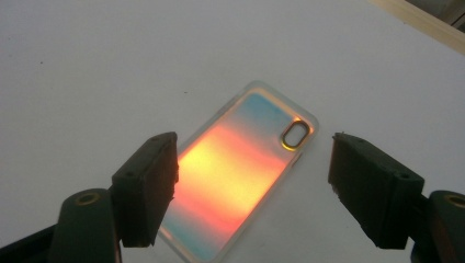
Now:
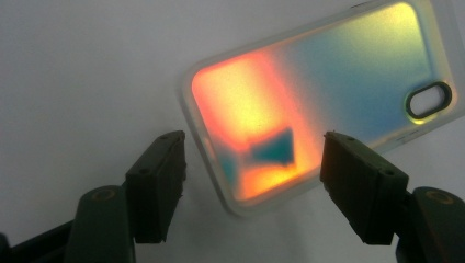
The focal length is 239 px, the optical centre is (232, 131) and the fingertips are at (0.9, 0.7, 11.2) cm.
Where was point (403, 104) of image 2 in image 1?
[281, 143]
